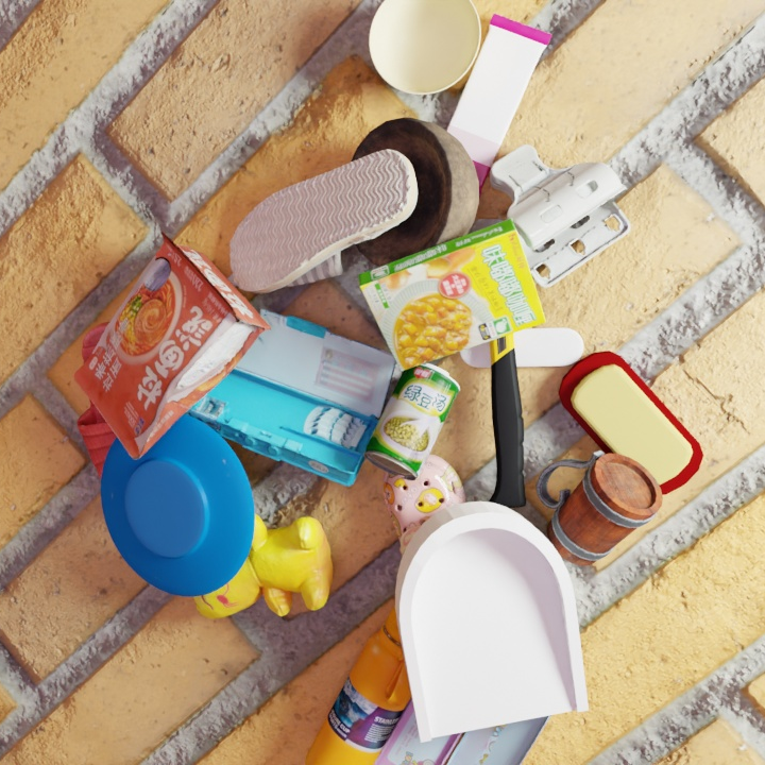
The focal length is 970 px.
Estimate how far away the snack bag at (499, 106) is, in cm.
108.5
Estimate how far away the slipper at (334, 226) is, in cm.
109.2
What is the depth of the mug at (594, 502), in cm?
106.1
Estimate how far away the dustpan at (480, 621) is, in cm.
106.2
